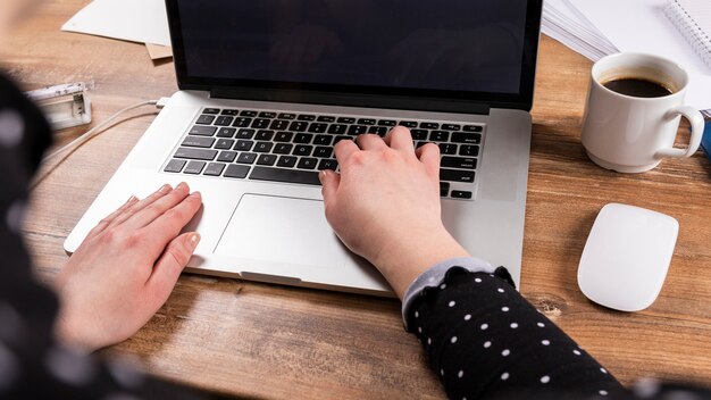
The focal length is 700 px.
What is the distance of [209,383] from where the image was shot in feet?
2.05

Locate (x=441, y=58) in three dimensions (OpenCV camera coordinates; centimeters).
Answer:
(10, -17, 85)

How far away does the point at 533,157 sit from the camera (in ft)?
2.79

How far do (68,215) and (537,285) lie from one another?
0.53m

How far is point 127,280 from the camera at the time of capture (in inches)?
26.3

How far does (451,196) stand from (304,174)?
0.17 meters

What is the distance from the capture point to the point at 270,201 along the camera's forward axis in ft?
2.56

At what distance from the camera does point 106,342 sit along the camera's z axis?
2.13 feet

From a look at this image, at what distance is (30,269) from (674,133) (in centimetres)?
72

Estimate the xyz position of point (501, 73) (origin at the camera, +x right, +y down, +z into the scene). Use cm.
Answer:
(17, -15, 84)

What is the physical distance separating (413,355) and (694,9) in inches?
29.4

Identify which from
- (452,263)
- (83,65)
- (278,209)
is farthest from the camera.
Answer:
(83,65)

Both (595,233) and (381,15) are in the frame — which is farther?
(381,15)

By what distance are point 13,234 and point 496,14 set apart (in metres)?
0.67

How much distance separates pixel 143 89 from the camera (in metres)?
1.02

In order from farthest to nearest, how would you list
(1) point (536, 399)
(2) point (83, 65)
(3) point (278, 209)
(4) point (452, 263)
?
(2) point (83, 65)
(3) point (278, 209)
(4) point (452, 263)
(1) point (536, 399)

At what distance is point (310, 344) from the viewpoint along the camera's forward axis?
0.65 meters

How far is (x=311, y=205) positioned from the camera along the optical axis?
77cm

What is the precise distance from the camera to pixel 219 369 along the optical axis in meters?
0.63

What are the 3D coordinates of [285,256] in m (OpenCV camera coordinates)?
(-0.07, 0.06, 0.71)

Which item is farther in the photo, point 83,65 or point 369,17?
point 83,65

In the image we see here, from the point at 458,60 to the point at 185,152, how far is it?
0.35 meters

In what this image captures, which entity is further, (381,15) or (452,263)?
(381,15)
